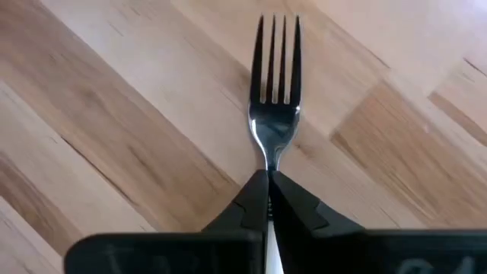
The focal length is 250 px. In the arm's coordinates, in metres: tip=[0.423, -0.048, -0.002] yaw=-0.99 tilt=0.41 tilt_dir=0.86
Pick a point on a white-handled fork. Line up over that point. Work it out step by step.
White-handled fork: pixel (275, 114)
Going straight down, the gripper lands at: (272, 177)
Offset right in the picture ≈ 0.001 m
Offset up in the picture ≈ 0.029 m
Picture right, in the arm's axes = (cos(yaw), sin(yaw)) = (cos(-0.99), sin(-0.99)) = (0.549, -0.836)
Picture up, in the arm's axes = (-sin(yaw), cos(yaw)) = (0.836, 0.549)
Move = offset right · picture right + offset up · picture up = 0.001 · (0.549, -0.836) + 0.029 · (0.836, 0.549) = (0.025, 0.015) m
New position = tip + move = (0.423, -0.048) + (0.025, 0.015) = (0.448, -0.033) m
Length of the move = √(0.025² + 0.015²) = 0.029 m
Lined up already (within 0.02 m)? 0.029 ≥ 0.02, so no
